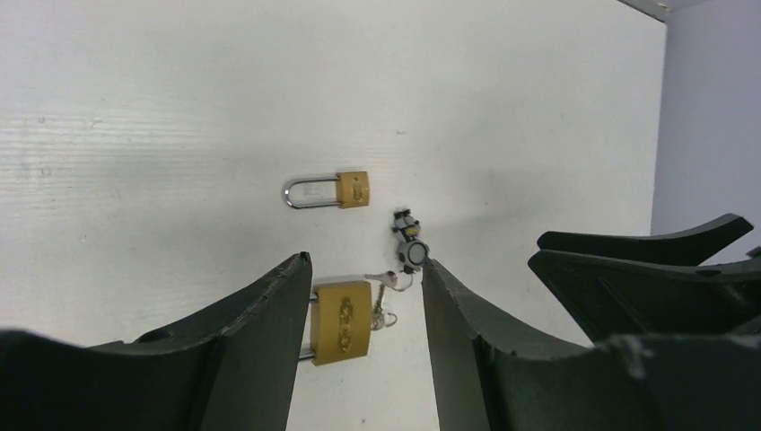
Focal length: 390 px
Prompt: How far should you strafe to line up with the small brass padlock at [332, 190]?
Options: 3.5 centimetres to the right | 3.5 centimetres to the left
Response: 3.5 centimetres to the left

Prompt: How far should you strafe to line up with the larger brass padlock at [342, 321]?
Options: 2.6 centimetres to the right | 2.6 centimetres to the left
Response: 2.6 centimetres to the left

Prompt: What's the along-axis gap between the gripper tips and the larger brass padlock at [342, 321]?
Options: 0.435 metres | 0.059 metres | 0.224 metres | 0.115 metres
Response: 0.059 metres

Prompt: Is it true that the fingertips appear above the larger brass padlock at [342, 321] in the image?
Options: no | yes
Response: yes

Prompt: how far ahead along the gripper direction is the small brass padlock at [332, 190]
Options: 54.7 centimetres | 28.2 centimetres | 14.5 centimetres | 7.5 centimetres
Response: 14.5 centimetres

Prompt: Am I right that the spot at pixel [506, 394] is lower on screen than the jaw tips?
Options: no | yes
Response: yes

